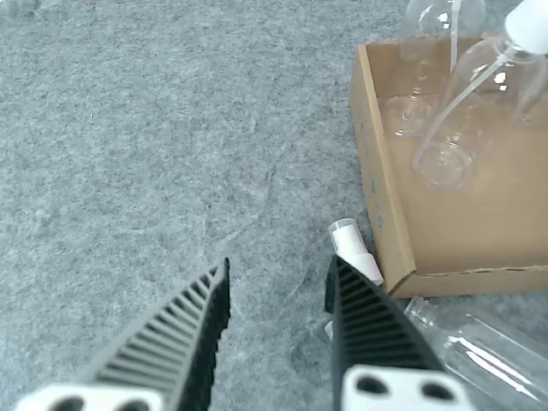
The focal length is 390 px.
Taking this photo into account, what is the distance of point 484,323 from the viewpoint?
8.51 inches

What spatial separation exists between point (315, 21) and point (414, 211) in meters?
0.195

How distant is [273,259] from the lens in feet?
0.789

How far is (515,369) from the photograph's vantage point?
204mm

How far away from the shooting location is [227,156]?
0.912 feet

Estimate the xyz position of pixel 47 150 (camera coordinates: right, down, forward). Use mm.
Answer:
(-168, -43, 289)

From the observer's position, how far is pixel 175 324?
3.75 inches

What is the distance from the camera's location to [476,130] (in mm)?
275

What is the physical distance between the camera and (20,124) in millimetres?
302

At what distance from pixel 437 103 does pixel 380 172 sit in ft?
0.323

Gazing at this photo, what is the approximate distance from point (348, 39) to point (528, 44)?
18.8 cm

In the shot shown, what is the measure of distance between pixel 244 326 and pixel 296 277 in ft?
0.138

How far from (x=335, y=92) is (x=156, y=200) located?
15.7 centimetres

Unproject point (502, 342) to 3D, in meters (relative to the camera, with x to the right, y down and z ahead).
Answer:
(0.125, 0.073, 0.211)

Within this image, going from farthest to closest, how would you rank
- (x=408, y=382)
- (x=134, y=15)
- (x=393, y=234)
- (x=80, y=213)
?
1. (x=134, y=15)
2. (x=80, y=213)
3. (x=393, y=234)
4. (x=408, y=382)

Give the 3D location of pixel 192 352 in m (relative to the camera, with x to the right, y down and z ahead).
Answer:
(-0.018, 0.032, 0.085)

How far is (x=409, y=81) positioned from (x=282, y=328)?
0.187 m

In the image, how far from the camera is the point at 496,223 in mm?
244

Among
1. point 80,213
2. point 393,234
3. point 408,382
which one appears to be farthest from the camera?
point 80,213

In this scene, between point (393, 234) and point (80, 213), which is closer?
point (393, 234)

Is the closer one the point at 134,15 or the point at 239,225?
the point at 239,225

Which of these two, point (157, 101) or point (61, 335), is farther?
point (157, 101)

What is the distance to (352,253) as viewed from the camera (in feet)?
0.731
